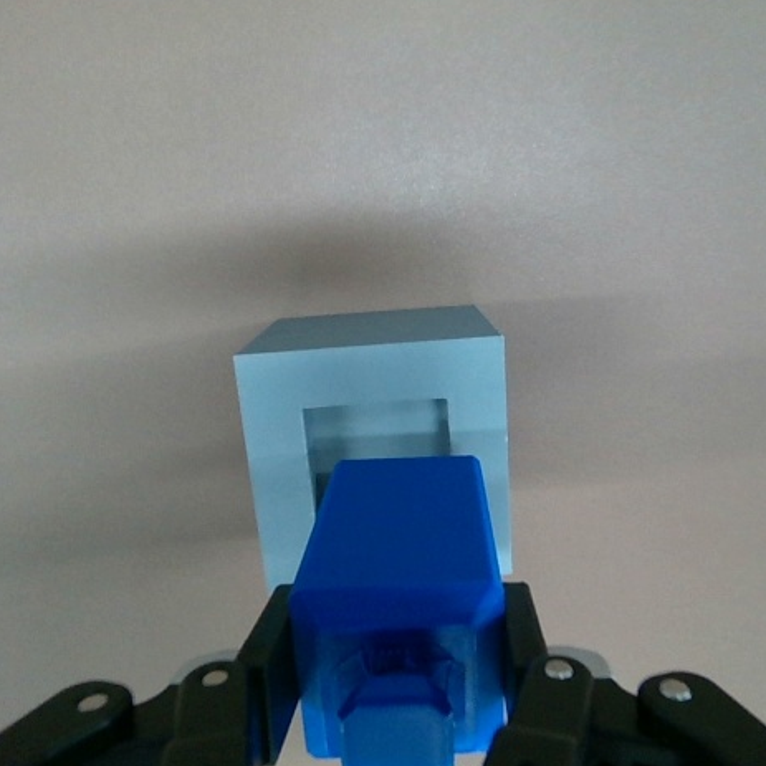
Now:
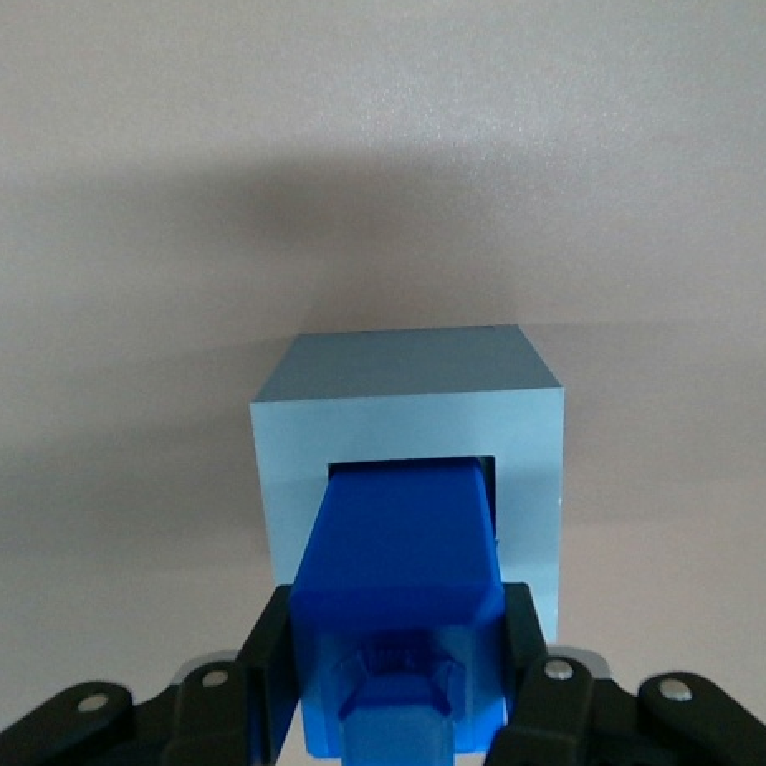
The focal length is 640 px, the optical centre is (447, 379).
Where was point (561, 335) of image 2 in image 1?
[511, 337]
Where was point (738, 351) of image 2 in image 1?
[670, 345]
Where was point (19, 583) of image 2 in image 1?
[31, 588]
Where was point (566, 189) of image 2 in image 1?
[506, 210]
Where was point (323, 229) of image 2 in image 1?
[296, 253]
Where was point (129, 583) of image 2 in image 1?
[132, 584]
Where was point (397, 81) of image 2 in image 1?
[355, 125]
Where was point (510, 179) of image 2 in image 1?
[456, 203]
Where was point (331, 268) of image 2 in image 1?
[305, 288]
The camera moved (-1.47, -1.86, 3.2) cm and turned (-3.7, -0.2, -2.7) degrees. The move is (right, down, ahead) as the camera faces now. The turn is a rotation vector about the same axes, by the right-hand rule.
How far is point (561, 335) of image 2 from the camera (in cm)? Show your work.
Same point in image 1: (511, 337)
Lens distortion: small
With the camera's turn undone = (511, 337) rotated by (3.7, 0.2, 2.7) degrees = (517, 298)
Disparity in x = 517 - 561 = -44 px
Pixels from centre = 517 - 447 = 70 px
Depth = (focal length * move right - pixels from centre * move ahead) / disparity = (640 * (-1.47) - 70 * 3.2) / (-44) = (-940.8 - 224) / (-44) = -1164.8 / (-44) = 26.5 cm
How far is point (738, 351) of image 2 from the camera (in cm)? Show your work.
Same point in image 1: (670, 345)
Lens distortion: small
With the camera's turn undone = (670, 345) rotated by (3.7, 0.2, 2.7) degrees = (676, 314)
Disparity in x = 676 - 738 = -62 px
Pixels from centre = 676 - 447 = 229 px
Depth = (focal length * move right - pixels from centre * move ahead) / disparity = (640 * (-1.47) - 229 * 3.2) / (-62) = (-940.8 - 732.8) / (-62) = -1673.6 / (-62) = 27.0 cm
